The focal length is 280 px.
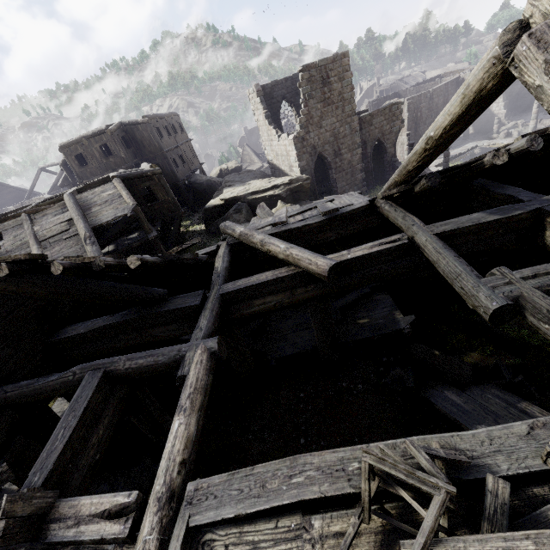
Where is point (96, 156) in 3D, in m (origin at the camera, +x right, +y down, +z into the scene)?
(-14.56, -9.65, 22.45)

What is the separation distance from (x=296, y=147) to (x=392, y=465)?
71.2ft

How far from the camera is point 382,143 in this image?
25.1 meters

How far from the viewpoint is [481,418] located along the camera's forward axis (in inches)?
209

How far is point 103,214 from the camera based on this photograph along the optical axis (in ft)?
45.0

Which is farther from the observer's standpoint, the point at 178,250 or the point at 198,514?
the point at 178,250

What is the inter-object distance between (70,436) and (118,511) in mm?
1652

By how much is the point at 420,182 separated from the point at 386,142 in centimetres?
2338

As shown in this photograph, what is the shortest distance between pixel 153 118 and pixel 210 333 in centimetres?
2610

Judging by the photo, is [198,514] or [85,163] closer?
[198,514]

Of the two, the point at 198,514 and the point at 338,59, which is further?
the point at 338,59

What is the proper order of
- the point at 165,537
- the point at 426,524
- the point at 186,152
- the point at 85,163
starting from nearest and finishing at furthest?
the point at 426,524 < the point at 165,537 < the point at 85,163 < the point at 186,152

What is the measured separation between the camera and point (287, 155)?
22.3 meters

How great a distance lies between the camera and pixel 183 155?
1133 inches

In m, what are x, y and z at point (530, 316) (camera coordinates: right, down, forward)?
(3.33, 0.54, 3.58)

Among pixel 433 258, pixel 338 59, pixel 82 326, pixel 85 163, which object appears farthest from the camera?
pixel 85 163

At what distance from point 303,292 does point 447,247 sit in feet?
9.48

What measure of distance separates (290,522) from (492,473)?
1799mm

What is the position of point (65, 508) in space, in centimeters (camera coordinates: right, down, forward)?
(-241, 269, 317)

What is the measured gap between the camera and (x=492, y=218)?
5320 mm

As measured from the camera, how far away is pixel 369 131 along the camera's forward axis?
79.1 feet

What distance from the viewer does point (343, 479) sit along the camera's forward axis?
8.43 ft

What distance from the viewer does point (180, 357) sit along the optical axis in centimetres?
476
